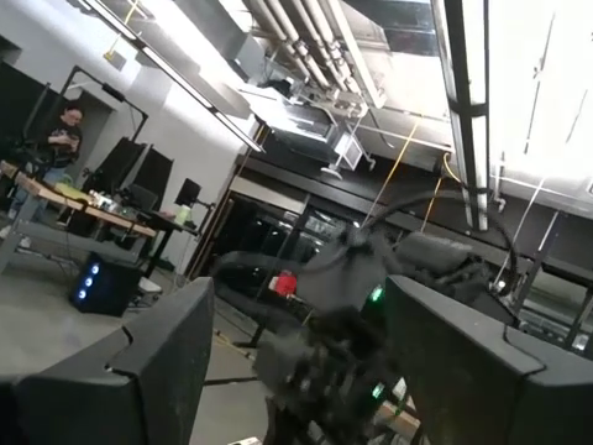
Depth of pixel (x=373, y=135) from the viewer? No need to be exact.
5.14 m
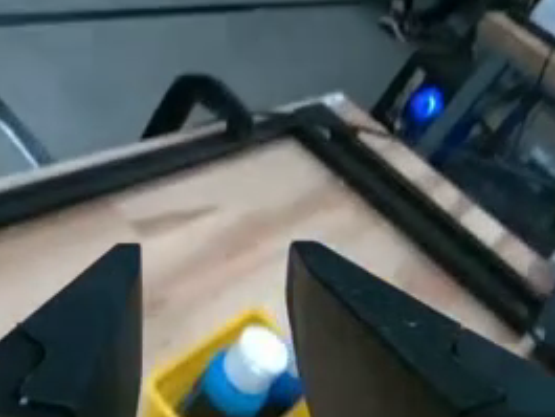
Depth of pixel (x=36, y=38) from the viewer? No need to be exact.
2.31 m
